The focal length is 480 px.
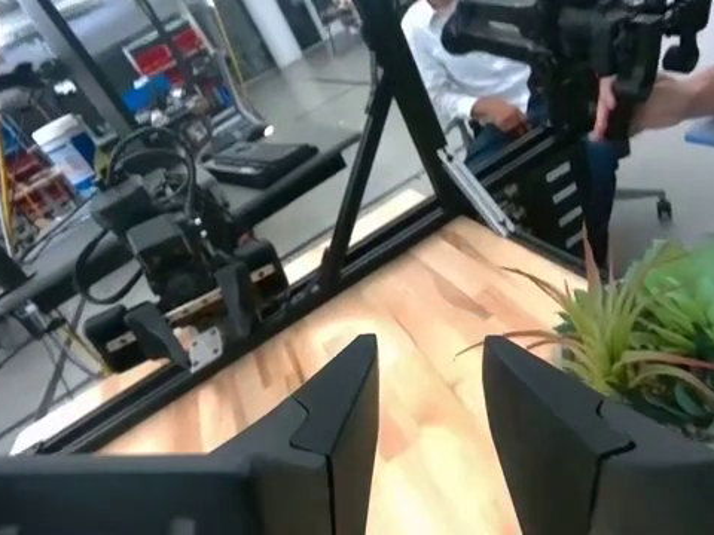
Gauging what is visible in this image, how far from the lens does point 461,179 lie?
64.9cm

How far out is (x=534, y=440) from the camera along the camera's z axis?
7.4 centimetres

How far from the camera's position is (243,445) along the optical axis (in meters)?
0.06

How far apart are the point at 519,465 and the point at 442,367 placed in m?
0.43

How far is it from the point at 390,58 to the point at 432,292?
0.29 metres

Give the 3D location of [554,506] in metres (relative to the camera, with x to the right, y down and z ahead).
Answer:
(0.029, 0.035, 0.068)

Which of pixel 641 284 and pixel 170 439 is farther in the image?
pixel 170 439

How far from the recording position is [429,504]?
385 mm

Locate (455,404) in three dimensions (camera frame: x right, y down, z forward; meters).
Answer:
(0.095, 0.132, 0.456)

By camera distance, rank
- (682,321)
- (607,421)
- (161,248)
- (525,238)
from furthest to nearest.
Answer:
1. (525,238)
2. (161,248)
3. (682,321)
4. (607,421)

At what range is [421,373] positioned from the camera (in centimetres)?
51.4

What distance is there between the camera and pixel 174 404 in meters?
0.67

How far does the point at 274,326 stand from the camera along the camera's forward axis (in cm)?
69.5

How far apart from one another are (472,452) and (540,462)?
36.4 centimetres

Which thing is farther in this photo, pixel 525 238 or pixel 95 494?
pixel 525 238

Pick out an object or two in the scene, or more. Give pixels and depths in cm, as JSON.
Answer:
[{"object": "table", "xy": [414, 327], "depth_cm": 58.0}]

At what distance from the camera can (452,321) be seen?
0.56 metres

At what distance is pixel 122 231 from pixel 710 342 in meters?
0.48
